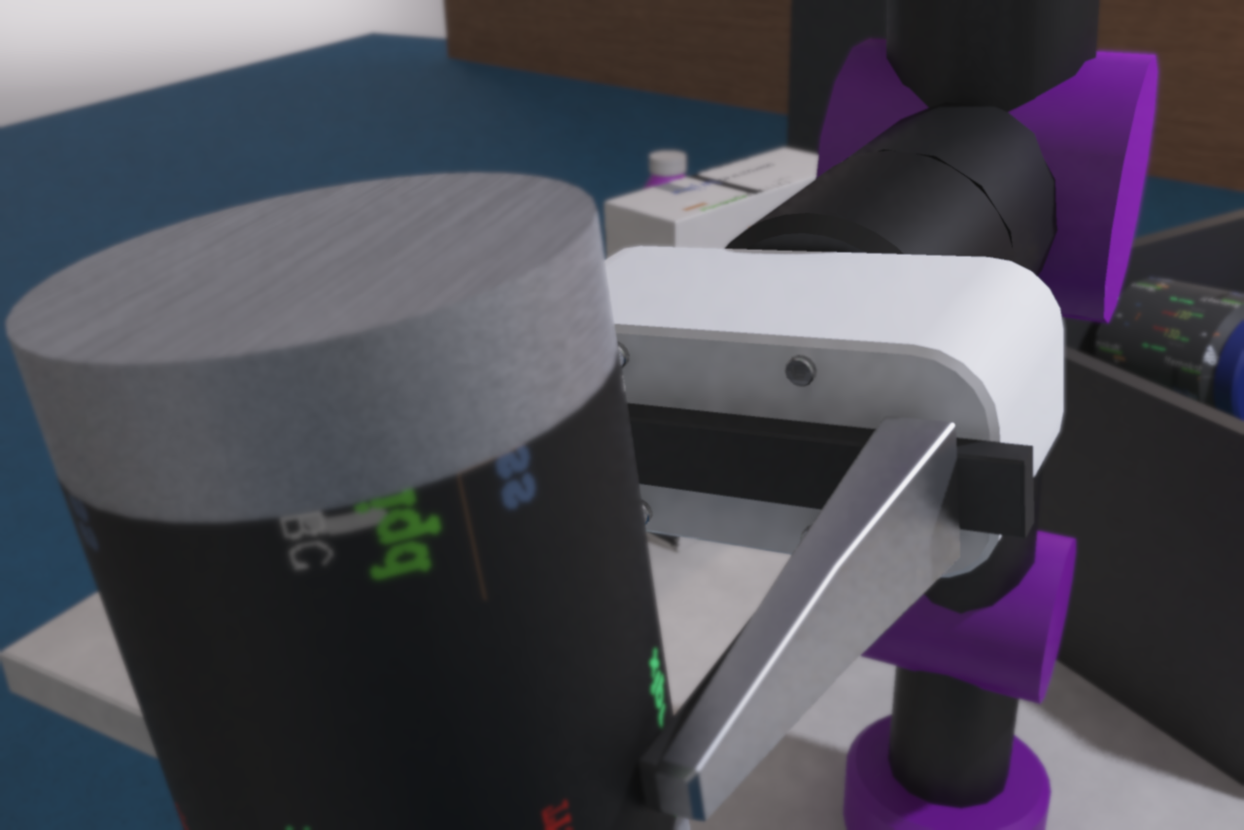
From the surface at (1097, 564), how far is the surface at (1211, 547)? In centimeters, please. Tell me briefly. 7.1 centimeters or so.
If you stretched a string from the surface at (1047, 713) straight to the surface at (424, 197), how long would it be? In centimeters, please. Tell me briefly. I'd say 58.4 centimeters.
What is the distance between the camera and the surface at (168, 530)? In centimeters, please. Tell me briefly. It's 11.2 centimeters away.
